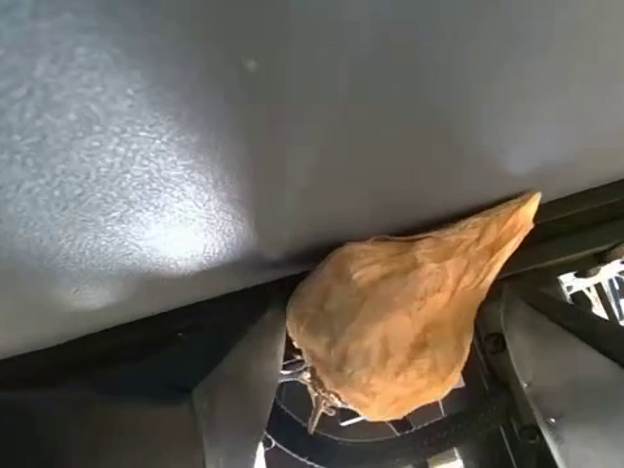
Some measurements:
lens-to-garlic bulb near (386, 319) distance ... 97 millimetres
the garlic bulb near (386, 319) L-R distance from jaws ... Left by 2 millimetres
